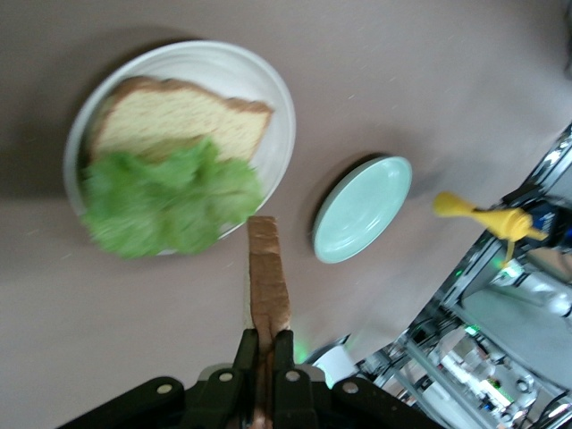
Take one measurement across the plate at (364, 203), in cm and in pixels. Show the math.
Real size ≈ 20.1 cm
Opposite edges: (315, 252), (406, 161)
Size in pixels = √((406 - 315)² + (252 - 161)²) = 129 px
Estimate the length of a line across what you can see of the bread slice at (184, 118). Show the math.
Real size ≈ 14.8 cm
Opposite edges: (96, 118), (270, 118)
Size in pixels = 270 - 96 = 174 px
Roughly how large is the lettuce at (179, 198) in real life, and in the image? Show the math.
Real size ≈ 16.0 cm
Opposite edges: (84, 214), (260, 186)
Size in pixels = √((260 - 84)² + (214 - 186)²) = 178 px
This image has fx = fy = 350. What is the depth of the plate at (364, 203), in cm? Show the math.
Distance from the camera = focal length · real size / size in pixels = 350 · 20.1 / 129 = 54.5 cm
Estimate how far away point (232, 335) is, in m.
0.580
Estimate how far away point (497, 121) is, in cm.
74.8
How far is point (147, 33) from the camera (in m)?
0.244
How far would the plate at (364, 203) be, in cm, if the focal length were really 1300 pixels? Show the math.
Distance from the camera = focal length · real size / size in pixels = 1300 · 20.1 / 129 = 202.6 cm
